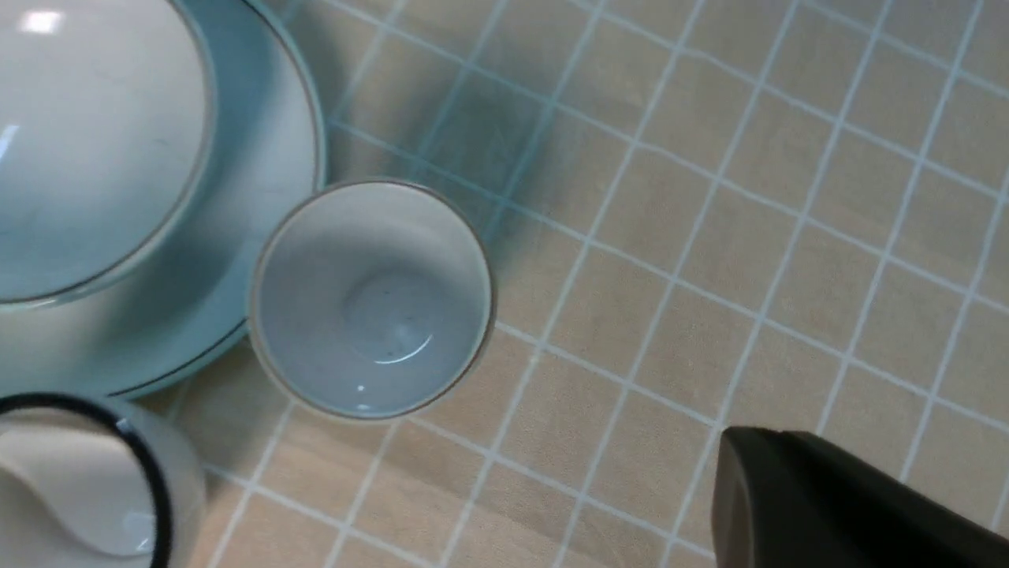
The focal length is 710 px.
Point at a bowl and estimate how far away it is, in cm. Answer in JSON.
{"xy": [373, 298], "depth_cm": 28.0}
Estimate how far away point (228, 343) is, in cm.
26.3
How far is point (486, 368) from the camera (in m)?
0.284
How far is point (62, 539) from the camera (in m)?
0.235
